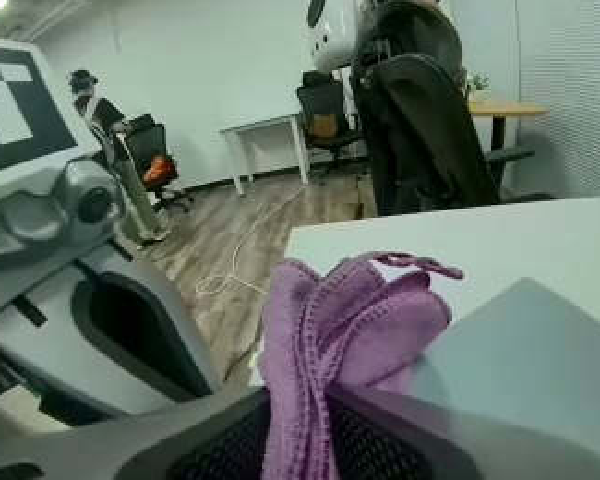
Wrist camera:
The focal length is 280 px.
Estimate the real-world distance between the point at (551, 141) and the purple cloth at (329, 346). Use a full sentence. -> A straight line from the point at (551, 141) to the purple cloth at (329, 346) would be 228.3 centimetres long.
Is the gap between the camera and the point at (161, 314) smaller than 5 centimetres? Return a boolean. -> false
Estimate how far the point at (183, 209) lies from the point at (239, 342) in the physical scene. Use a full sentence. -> The point at (239, 342) and the point at (183, 209) are 229.3 centimetres apart.
